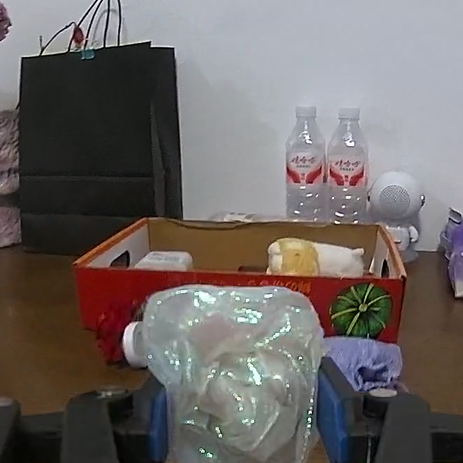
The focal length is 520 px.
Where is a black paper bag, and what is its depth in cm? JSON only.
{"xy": [97, 120], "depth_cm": 74.8}
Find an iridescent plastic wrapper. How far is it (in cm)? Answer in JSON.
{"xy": [232, 356], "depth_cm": 12.3}
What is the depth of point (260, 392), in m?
0.120
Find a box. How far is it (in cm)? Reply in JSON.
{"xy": [229, 252], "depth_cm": 70.9}
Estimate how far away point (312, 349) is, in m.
0.127
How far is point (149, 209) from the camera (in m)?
0.760
